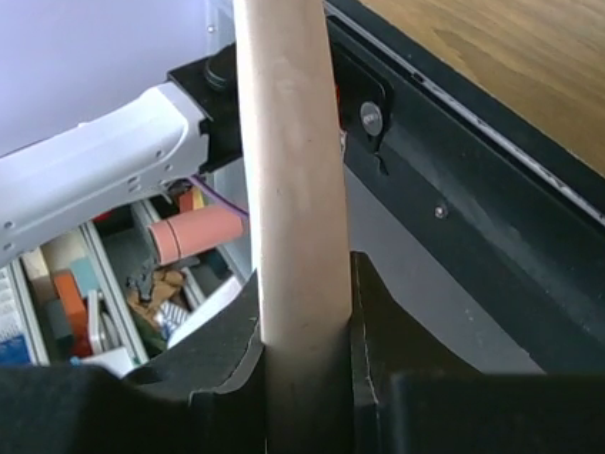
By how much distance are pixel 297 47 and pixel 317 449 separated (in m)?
0.065

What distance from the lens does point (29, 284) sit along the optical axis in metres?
2.626

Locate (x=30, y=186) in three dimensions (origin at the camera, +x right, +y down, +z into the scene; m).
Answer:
(-0.177, -0.027, 0.376)

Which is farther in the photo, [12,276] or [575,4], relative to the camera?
[12,276]

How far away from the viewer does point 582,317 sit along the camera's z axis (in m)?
0.346

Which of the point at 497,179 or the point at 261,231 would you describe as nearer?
the point at 261,231

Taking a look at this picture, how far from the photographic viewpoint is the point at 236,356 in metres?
0.082

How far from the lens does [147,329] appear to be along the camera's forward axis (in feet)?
8.165

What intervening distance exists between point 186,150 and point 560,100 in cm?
26.8

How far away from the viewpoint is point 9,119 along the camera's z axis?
2.323ft

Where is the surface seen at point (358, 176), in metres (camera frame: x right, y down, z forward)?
(0.054, -0.049, 0.530)

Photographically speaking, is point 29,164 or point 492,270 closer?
point 29,164

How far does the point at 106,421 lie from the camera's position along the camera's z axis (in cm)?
4.0

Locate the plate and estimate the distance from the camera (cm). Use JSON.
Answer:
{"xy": [288, 127], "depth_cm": 8.8}

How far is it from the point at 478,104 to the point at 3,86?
573mm

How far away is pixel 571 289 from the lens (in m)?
0.347

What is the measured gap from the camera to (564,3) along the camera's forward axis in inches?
11.14

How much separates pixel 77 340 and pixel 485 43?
8.108 ft
